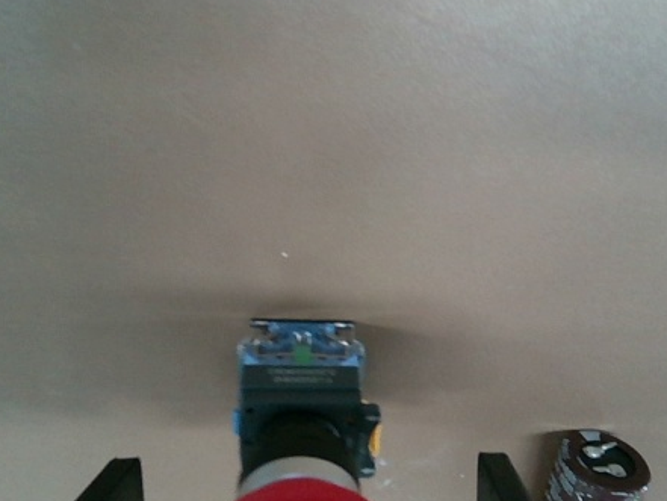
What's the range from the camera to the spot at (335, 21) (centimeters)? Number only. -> 15.1
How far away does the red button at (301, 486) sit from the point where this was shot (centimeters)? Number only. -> 12.1
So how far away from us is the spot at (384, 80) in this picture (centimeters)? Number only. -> 15.8
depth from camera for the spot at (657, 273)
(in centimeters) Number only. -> 18.6
